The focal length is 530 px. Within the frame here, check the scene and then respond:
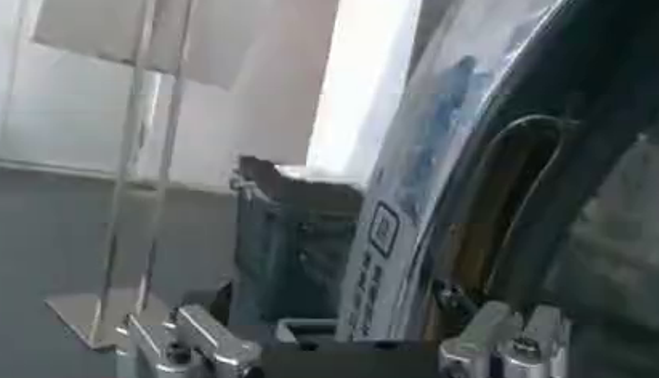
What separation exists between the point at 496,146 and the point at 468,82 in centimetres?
2.6

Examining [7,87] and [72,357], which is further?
[7,87]

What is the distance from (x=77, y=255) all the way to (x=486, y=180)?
1.81 m

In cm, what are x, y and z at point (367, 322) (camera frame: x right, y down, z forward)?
(1.7, 6.2, 24.6)

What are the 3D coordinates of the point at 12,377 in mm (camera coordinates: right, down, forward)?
(-637, 377, 1032)

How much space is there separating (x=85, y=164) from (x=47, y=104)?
38.2cm

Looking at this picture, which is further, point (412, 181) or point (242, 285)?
point (242, 285)

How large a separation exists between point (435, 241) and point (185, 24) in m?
1.28

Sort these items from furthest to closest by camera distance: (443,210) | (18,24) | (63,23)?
(18,24)
(63,23)
(443,210)

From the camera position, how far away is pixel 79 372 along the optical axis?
1108mm

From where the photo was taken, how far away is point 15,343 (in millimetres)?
1146

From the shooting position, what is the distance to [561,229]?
8.75 inches

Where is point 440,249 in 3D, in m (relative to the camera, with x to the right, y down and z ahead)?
(0.044, 0.024, 0.213)

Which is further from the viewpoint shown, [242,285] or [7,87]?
[7,87]

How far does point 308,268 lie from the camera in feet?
5.67

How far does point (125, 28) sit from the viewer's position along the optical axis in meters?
1.25

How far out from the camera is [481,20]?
7.60 inches

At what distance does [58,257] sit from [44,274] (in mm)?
178

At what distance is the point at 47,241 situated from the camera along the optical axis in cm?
182.1

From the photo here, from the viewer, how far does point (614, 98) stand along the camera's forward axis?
197mm

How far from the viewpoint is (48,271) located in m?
1.57

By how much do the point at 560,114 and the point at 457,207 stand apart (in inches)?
2.02

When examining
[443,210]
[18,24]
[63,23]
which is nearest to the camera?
[443,210]
